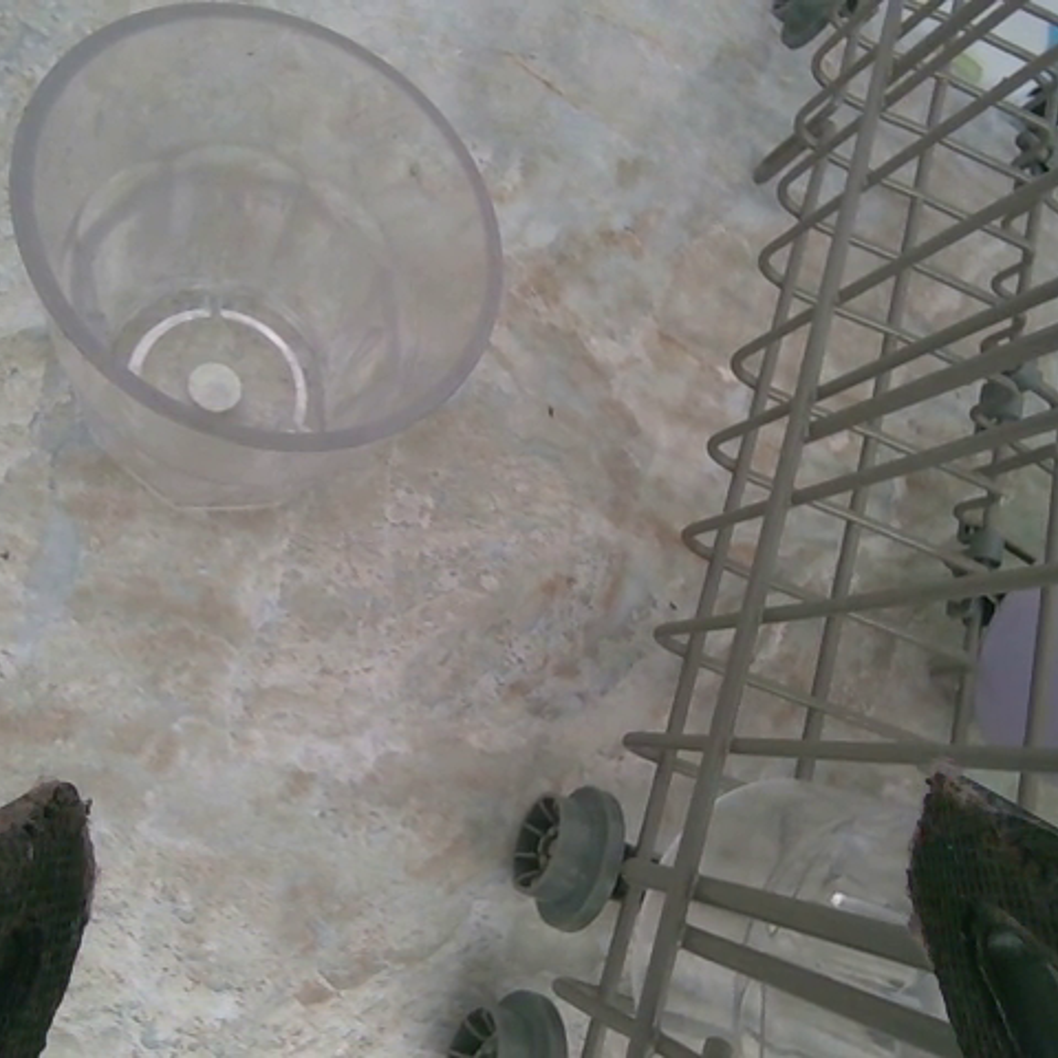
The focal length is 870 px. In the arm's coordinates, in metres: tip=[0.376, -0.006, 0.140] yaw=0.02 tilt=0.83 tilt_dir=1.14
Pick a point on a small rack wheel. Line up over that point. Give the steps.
Small rack wheel: pixel (521, 1026)
Where the gripper would land: (266, 787)
Offset right in the image ≈ 0.057 m
Offset up in the image ≈ -0.054 m
Image right, in the arm's axes = (cos(yaw), sin(yaw)) = (cos(0.02), sin(0.02)) = (1.000, 0.020)
Image up, in the arm's axes = (-sin(yaw), cos(yaw)) = (-0.020, 1.000)
Move = offset right × image right + offset up × image up = 0.057 × (1.000, 0.020) + (-0.054) × (-0.020, 1.000) = (0.058, -0.053) m
Goal = tip + move = (0.376, -0.006) + (0.058, -0.053) = (0.434, -0.059) m
Length of the move = √(0.058² + (-0.053)²) = 0.079 m
Lined up before moving (within 0.02 m)? 0.079 ≥ 0.02, so no
